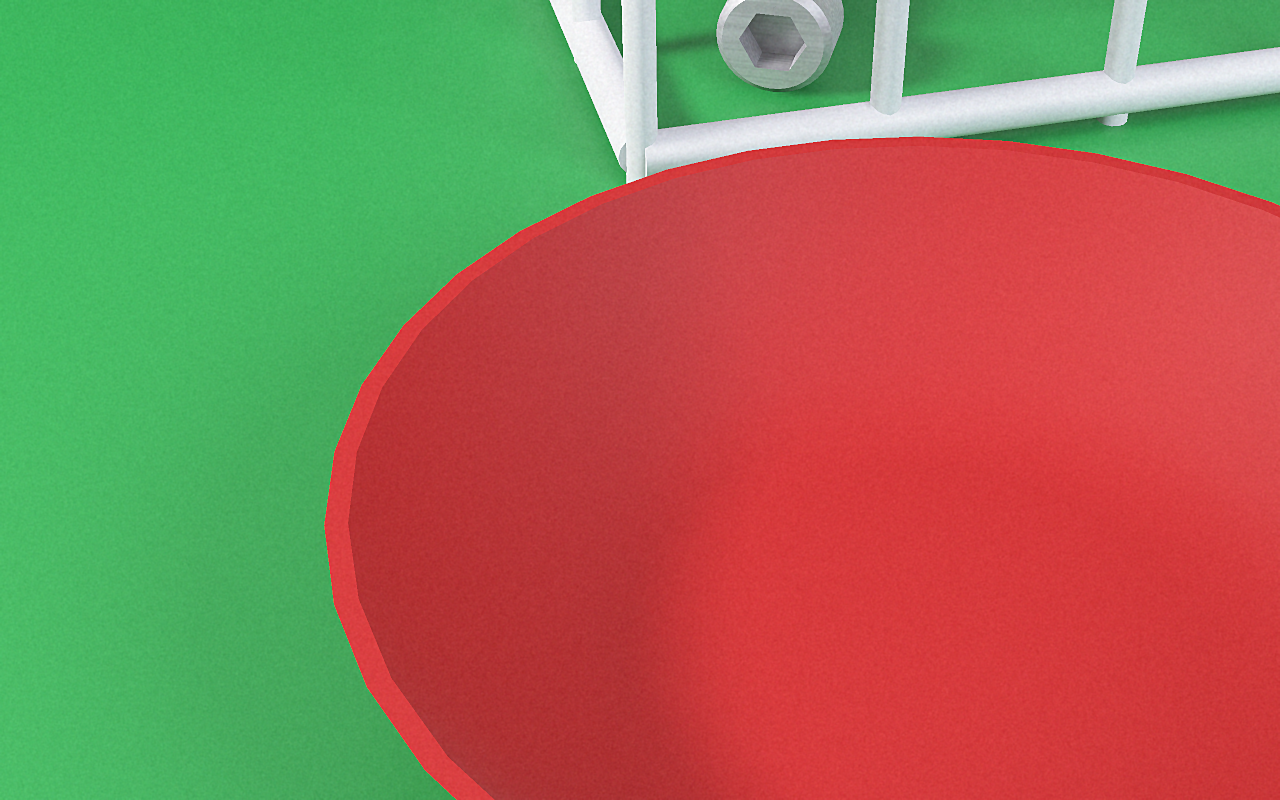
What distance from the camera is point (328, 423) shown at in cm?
30.4

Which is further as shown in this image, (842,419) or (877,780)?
(842,419)

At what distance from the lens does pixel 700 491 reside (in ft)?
0.926

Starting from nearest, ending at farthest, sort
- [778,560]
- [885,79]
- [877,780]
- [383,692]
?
[383,692], [877,780], [778,560], [885,79]

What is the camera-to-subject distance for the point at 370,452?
24.5 cm

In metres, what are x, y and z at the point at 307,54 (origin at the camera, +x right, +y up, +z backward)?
(-0.074, 0.077, -0.406)

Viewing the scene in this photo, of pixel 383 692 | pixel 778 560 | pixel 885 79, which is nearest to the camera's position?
pixel 383 692

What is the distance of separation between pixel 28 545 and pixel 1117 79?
0.745 feet

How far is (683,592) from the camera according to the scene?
26.5cm

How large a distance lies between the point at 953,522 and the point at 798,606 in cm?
3.0

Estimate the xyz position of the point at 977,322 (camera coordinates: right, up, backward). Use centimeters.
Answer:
(5.5, 1.3, -29.9)

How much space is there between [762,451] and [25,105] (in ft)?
0.640

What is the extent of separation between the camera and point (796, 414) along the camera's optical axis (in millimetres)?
293

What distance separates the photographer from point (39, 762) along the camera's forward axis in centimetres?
24.8

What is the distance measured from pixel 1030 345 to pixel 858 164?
4.1cm

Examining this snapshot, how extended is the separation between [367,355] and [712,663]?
0.318 feet

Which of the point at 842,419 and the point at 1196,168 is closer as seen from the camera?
the point at 842,419

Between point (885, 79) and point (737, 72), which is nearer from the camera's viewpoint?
point (885, 79)

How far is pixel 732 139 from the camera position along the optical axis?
0.356m

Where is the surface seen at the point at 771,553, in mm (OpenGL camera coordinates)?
(20, -23, -271)

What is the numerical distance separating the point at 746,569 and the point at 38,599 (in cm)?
10.6

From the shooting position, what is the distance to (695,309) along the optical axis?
0.966 ft

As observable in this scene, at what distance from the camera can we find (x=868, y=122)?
0.360 meters
